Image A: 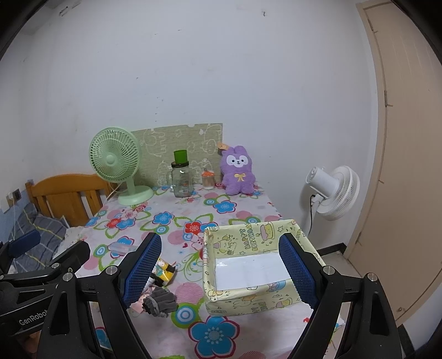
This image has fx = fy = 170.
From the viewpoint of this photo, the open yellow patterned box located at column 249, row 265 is 34 cm away.
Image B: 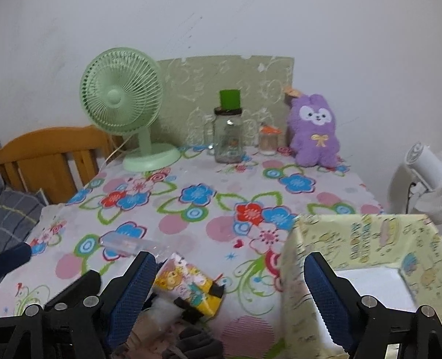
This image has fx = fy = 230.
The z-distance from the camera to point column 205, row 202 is 43 cm.
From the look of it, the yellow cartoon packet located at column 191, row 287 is 21 cm from the camera.
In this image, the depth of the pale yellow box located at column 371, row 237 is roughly 22 cm.
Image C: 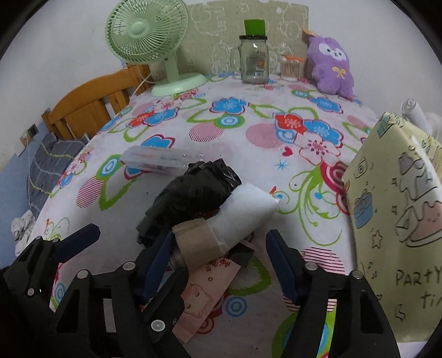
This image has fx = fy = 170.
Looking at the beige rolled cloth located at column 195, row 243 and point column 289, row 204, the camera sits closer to the beige rolled cloth located at column 195, row 243.
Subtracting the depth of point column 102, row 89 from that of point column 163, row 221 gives -39 cm.
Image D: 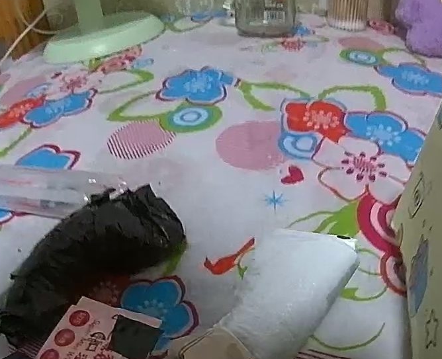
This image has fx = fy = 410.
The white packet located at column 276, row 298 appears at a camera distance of 13 cm.
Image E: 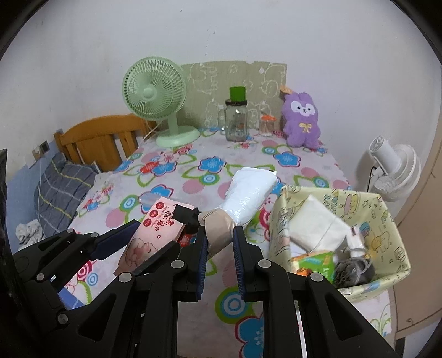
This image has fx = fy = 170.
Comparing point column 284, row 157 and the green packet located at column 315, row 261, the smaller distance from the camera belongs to the green packet located at column 315, row 261.
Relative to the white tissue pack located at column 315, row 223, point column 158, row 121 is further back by 49 cm.
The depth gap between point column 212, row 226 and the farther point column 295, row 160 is 34 cm.
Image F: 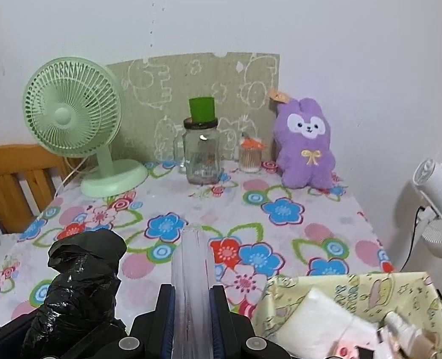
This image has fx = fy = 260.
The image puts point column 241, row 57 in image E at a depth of 48 cm.
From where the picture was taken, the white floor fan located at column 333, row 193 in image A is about 67 cm away.
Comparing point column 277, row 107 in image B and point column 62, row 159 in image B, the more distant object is point column 62, row 159 in image B.
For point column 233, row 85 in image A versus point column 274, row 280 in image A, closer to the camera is point column 274, row 280 in image A.
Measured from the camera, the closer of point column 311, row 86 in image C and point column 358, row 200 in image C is point column 358, row 200 in image C.
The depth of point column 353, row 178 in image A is 59 cm.
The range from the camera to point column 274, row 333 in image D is 12 cm.
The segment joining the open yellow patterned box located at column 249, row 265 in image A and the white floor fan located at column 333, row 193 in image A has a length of 59 cm.
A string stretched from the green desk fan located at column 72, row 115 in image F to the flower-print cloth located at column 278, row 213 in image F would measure 42 cm.
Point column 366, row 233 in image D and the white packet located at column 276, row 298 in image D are 10 cm apart.
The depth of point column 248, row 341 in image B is 19 cm.
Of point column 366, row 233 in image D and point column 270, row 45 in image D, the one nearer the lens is point column 366, row 233 in image D.
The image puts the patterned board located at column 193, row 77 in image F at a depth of 60 cm.
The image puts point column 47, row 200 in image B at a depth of 82 cm.
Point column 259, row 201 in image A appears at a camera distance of 63 cm.
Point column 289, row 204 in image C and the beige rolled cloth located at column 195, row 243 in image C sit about 10 cm from each other.
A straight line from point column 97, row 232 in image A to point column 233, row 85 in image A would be 78 cm long.
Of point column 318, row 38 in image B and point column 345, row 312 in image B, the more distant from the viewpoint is point column 318, row 38 in image B.
